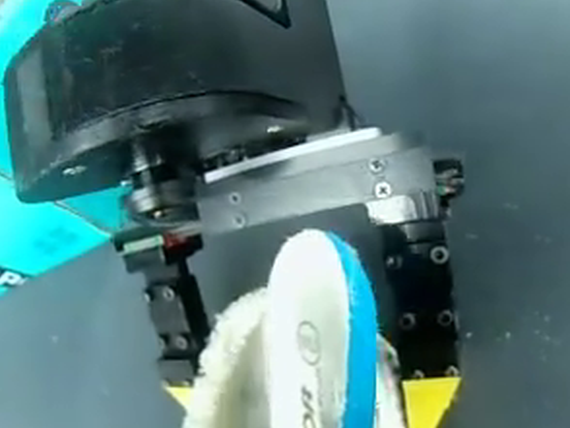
Could you tell me how far apart the surface at (433, 111) and the surface at (390, 206) really are in meters?
0.116
From where the camera is, is the surface at (49, 225) the more distant one compared to the surface at (433, 111)?
Yes.
How far from the surface at (569, 217) is the surface at (49, 225) in meters?
0.300
need distance the surface at (216, 10) to the surface at (59, 250)
Answer in meters.
0.260
